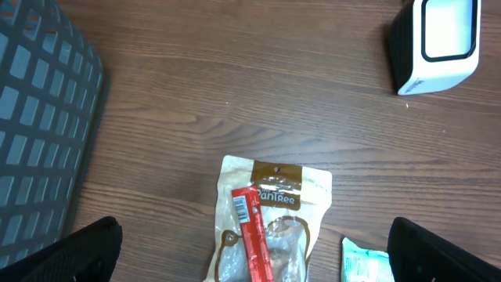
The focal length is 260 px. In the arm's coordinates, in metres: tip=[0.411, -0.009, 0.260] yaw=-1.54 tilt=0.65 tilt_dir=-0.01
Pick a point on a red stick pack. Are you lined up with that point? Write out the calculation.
Red stick pack: at (246, 196)
Spot straight below the gripper: (244, 204)
Error right in the image ≈ 0.001 m
Error up in the image ≈ 0.010 m
Image right, in the arm's axes = (cos(yaw), sin(yaw)) = (cos(-1.54), sin(-1.54)) = (0.031, -1.000)
Image up, in the arm's axes = (-sin(yaw), cos(yaw)) = (1.000, 0.031)
Move = error right * image right + error up * image up = 0.001 * (0.031, -1.000) + 0.010 * (1.000, 0.031) = (0.010, -0.001) m
Goal = tip + move = (0.411, -0.009) + (0.010, -0.001) = (0.421, -0.010) m
Length of the move = sqrt(0.010^2 + (-0.001)^2) = 0.010 m
Lined up (within 0.02 m)? 0.010 < 0.02, so yes
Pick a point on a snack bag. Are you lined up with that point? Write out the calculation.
Snack bag: at (294, 186)
Spot straight below the gripper: (244, 204)
Error right in the image ≈ 0.067 m
Error up in the image ≈ 0.023 m
Image right, in the arm's axes = (cos(yaw), sin(yaw)) = (cos(-1.54), sin(-1.54)) = (0.031, -1.000)
Image up, in the arm's axes = (-sin(yaw), cos(yaw)) = (1.000, 0.031)
Move = error right * image right + error up * image up = 0.067 * (0.031, -1.000) + 0.023 * (1.000, 0.031) = (0.025, -0.066) m
Goal = tip + move = (0.411, -0.009) + (0.025, -0.066) = (0.436, -0.075) m
Length of the move = sqrt(0.025^2 + (-0.066)^2) = 0.071 m
Lined up (within 0.02 m)? 0.071 >= 0.02, so no
